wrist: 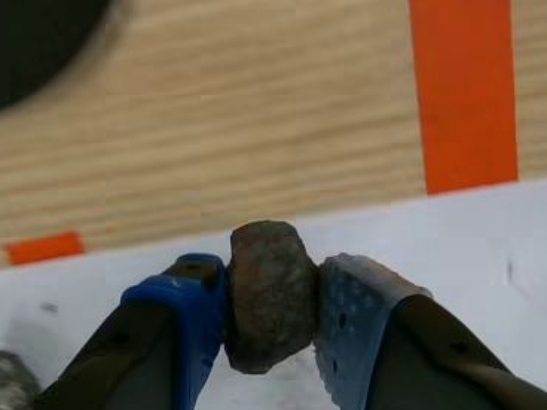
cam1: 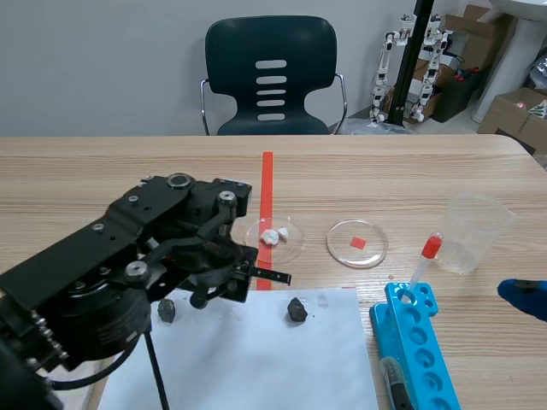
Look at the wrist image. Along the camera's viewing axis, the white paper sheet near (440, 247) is 0.146 metres out.
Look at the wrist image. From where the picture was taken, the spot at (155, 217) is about 0.144 metres away.
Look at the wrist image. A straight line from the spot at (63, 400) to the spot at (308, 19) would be 0.097 metres long.
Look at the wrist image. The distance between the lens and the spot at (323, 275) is 0.144 metres.
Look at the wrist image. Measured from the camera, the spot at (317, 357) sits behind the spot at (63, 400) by 0.068 metres.
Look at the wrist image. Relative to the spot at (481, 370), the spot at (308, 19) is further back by 0.042 metres.
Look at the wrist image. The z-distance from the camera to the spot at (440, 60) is 0.139 metres.
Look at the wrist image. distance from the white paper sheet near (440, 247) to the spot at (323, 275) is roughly 0.029 metres
